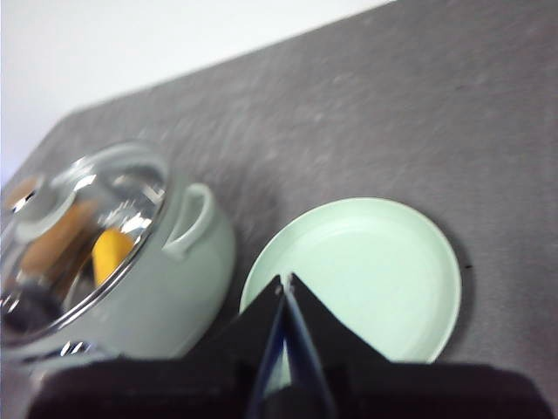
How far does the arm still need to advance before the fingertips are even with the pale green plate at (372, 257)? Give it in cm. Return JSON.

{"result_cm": 21.7}

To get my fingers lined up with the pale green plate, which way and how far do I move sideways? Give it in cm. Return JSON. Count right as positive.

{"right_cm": 8.3}

